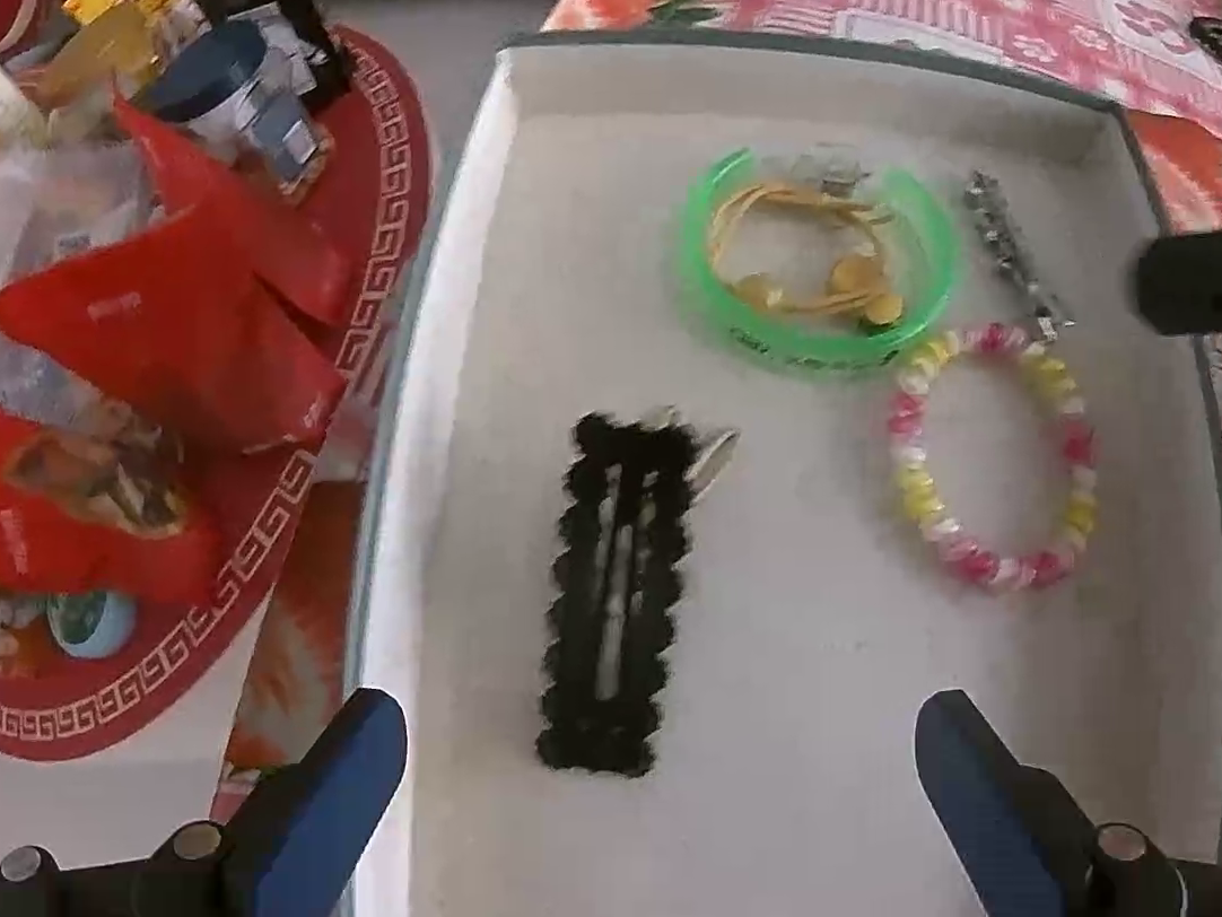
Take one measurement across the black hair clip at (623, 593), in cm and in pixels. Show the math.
Physical size ~ 2.9 cm
Edges: (551, 581), (679, 603)
Apparent size = sqrt((679 - 551)**2 + (603 - 581)**2) = 130 px
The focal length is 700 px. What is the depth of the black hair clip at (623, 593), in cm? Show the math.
Distance from the camera = focal length * physical size / apparent size = 700 * 2.9 / 130 = 15.6 cm
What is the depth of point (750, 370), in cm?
18.0
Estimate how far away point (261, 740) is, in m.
0.148
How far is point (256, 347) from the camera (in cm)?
31.7
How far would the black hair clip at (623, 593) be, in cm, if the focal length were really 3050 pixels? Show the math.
Distance from the camera = focal length * physical size / apparent size = 3050 * 2.9 / 130 = 68.0 cm
